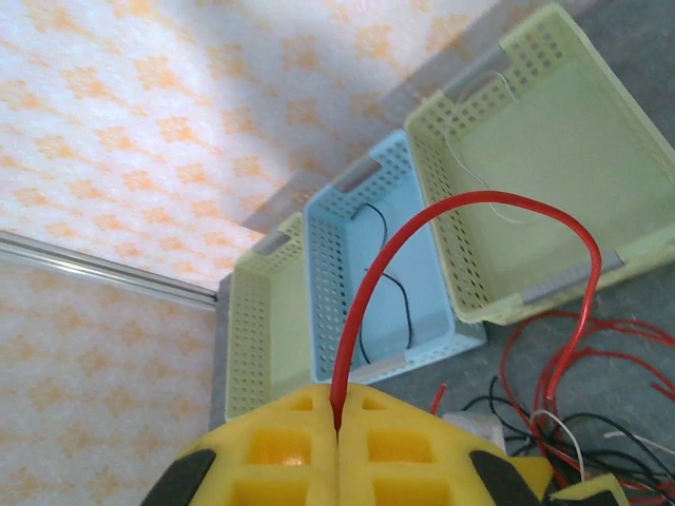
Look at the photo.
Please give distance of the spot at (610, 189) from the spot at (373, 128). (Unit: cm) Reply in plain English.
The real-world distance between the spot at (610, 189) and the spot at (373, 128) is approximately 34.4 centimetres.

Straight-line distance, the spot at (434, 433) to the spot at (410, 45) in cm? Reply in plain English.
From the spot at (434, 433) to the spot at (410, 45) it is 55.1 centimetres.

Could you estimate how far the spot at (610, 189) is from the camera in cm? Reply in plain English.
The estimated depth of the spot at (610, 189) from the camera is 40.4 centimetres.

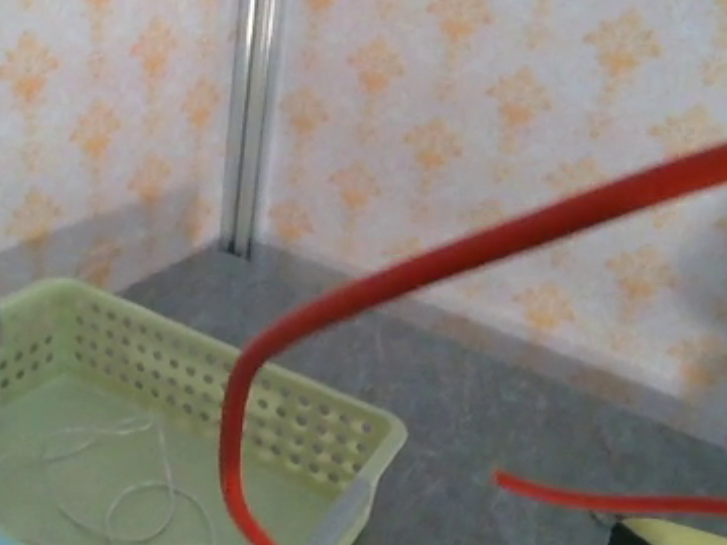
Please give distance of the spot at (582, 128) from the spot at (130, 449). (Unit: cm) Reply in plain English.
The real-world distance between the spot at (582, 128) and the spot at (130, 449) is approximately 45.9 centimetres.

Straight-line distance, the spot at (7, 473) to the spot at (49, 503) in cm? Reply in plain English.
From the spot at (7, 473) to the spot at (49, 503) it is 4.1 centimetres.

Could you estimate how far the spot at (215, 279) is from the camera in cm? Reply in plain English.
The estimated depth of the spot at (215, 279) from the camera is 78.8 centimetres.

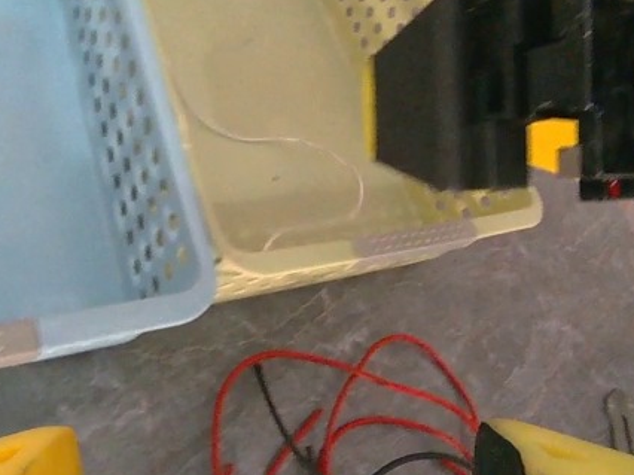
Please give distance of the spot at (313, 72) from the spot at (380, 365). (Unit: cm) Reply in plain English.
The real-world distance between the spot at (313, 72) and the spot at (380, 365) is approximately 20.9 centimetres.

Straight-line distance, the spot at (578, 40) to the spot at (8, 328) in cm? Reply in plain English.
From the spot at (578, 40) to the spot at (8, 328) it is 17.8 centimetres.

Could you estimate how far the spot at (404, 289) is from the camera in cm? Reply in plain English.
The estimated depth of the spot at (404, 289) from the camera is 37.7 centimetres.

